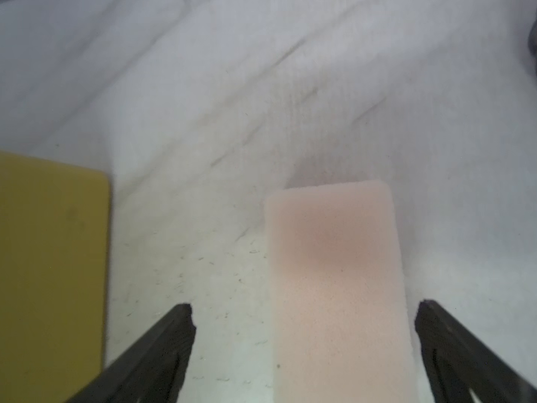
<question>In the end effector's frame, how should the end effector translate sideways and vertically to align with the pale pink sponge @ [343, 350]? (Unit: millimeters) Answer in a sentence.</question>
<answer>The sideways and vertical offset from the gripper's axis to the pale pink sponge @ [343, 350] is 19 millimeters to the right and 42 millimeters down.</answer>
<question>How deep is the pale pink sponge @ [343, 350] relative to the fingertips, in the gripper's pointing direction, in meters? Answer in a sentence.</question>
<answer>Measured along the approach axis, the fingertips are short of the pale pink sponge @ [343, 350] by 0.013 meters.</answer>
